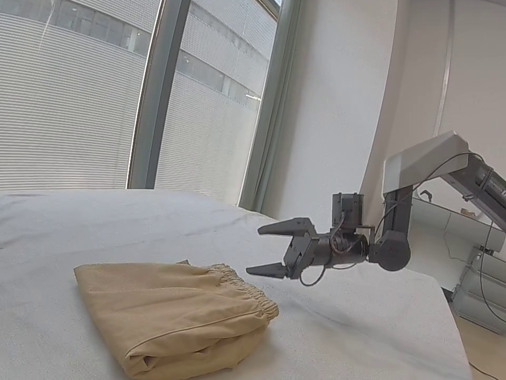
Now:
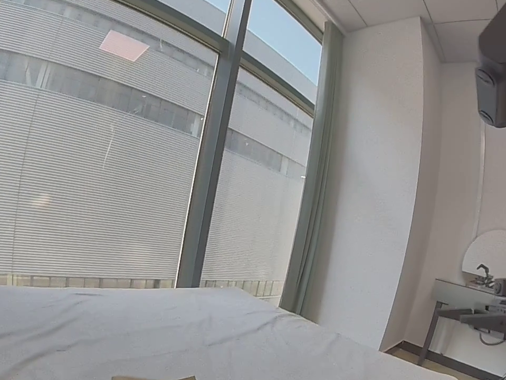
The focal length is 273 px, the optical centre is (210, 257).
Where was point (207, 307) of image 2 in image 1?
[169, 205]
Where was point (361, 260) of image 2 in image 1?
[321, 168]
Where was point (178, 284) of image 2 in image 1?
[130, 188]
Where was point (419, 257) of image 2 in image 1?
[377, 171]
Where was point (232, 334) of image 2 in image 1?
[207, 227]
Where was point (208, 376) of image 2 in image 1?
[201, 260]
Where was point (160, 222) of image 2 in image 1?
[107, 114]
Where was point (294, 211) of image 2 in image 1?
[252, 114]
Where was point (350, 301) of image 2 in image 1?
[309, 210]
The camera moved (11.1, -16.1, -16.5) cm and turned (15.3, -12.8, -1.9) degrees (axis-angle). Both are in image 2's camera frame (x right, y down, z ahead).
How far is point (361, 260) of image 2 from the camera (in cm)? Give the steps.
Same point in image 1: (321, 168)
Lens distortion: too large to triangulate
Depth ≈ 199.5 cm
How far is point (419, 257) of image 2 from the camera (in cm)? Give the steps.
Same point in image 1: (377, 171)
Lens distortion: too large to triangulate
Depth ≈ 198.9 cm
